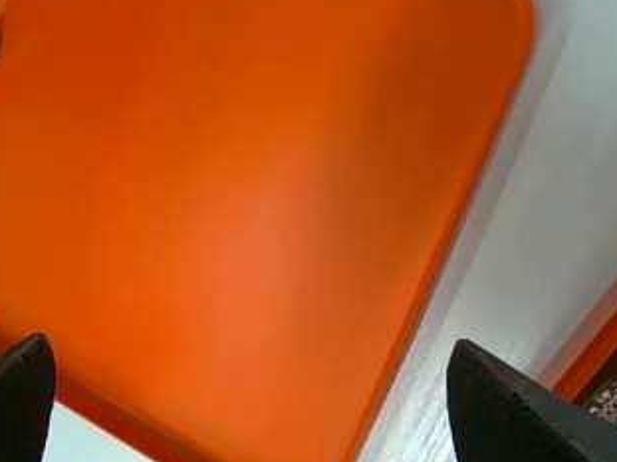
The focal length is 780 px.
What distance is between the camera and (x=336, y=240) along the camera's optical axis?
23.7 centimetres

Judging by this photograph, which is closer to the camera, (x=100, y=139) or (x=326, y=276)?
(x=326, y=276)

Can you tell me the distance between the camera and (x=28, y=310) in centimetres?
28.6

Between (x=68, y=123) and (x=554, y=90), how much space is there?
16.1cm

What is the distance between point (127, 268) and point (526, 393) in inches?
7.09

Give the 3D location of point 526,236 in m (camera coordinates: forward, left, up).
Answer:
(0.218, -0.060, -0.002)

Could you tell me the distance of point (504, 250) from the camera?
8.67 inches

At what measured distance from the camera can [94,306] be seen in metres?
0.274

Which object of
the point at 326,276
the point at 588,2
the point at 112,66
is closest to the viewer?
the point at 588,2

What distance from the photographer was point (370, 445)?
0.241 m

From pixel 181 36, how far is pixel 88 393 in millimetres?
131

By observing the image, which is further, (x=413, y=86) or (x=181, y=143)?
(x=181, y=143)

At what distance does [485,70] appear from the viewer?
0.709ft

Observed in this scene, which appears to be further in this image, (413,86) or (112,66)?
(112,66)

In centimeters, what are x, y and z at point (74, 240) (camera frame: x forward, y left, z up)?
(27.4, 8.4, -0.4)

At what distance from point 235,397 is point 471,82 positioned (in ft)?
0.409

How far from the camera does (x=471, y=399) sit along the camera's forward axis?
0.433ft

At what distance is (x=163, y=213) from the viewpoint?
260mm

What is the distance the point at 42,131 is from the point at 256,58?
88 mm

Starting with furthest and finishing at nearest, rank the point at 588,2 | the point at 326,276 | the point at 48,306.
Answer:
1. the point at 48,306
2. the point at 326,276
3. the point at 588,2

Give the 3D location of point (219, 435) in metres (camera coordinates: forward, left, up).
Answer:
(0.260, 0.030, -0.069)

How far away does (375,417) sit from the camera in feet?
0.783

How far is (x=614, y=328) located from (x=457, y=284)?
64 millimetres
